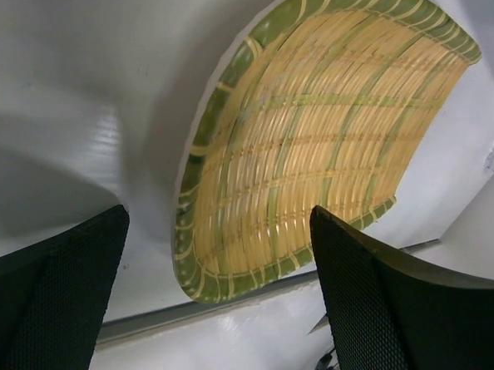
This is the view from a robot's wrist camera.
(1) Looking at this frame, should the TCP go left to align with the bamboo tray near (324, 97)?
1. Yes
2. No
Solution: 2
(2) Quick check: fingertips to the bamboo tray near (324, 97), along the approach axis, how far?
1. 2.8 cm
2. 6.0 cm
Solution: 2
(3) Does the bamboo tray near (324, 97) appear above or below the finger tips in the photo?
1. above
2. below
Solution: 1
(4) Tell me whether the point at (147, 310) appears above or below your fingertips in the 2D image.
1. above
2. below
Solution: 2
